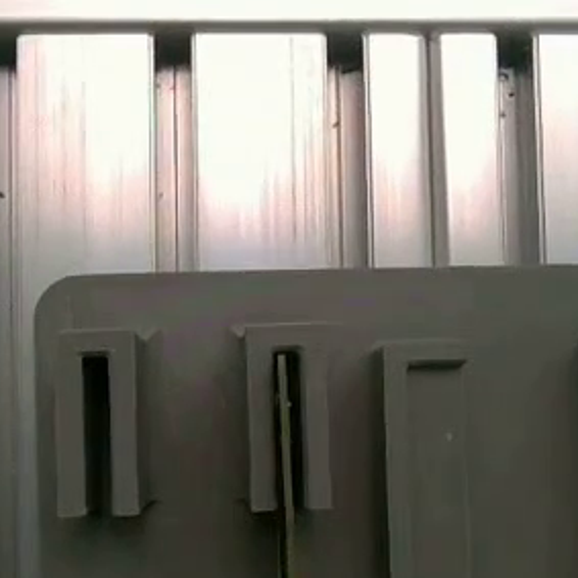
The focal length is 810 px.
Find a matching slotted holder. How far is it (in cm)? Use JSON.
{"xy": [97, 425], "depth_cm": 16.2}
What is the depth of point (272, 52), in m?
0.19
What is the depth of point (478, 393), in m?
0.18
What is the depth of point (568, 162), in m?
0.19
